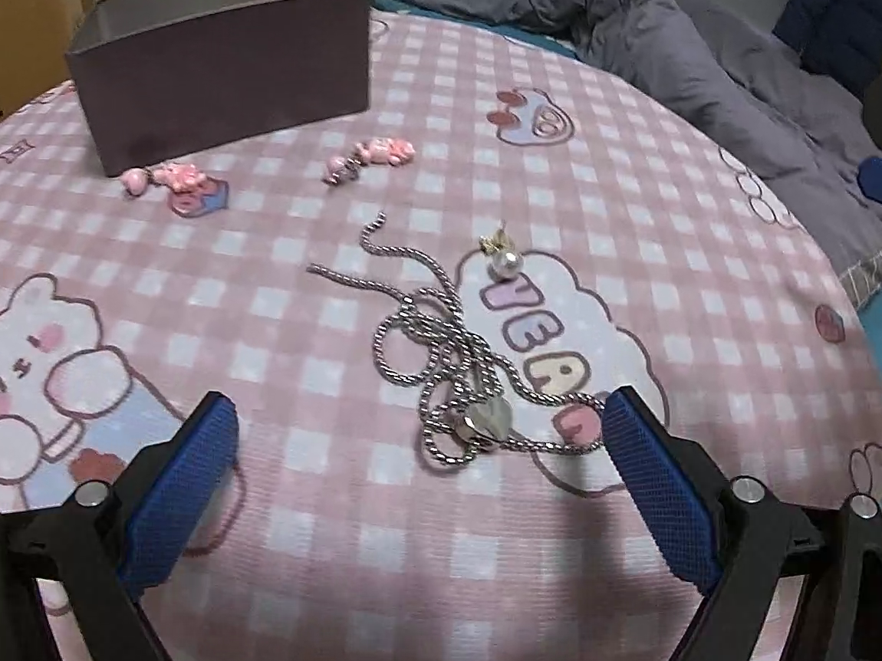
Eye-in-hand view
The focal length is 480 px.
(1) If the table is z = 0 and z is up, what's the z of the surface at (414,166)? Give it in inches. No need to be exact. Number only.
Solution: 0
